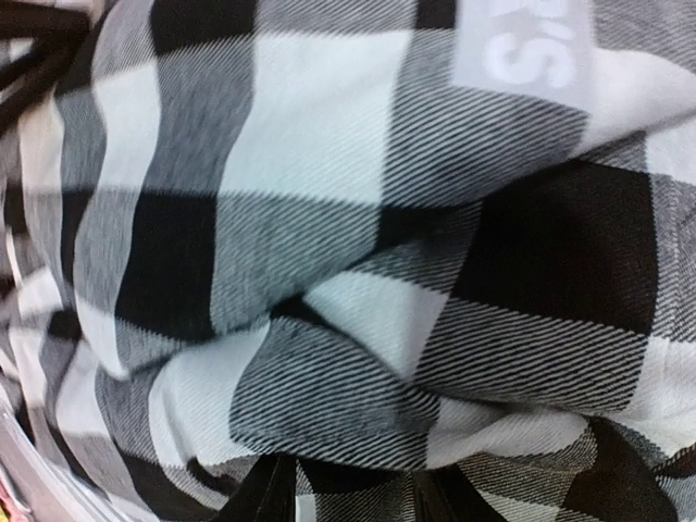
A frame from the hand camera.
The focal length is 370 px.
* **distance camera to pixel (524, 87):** 64 millimetres
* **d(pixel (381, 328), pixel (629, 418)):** 62 millimetres
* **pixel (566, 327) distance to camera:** 66 millimetres
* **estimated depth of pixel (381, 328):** 79 millimetres
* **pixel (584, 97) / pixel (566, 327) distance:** 48 millimetres
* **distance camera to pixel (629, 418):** 62 millimetres
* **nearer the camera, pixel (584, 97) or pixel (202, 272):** pixel (584, 97)
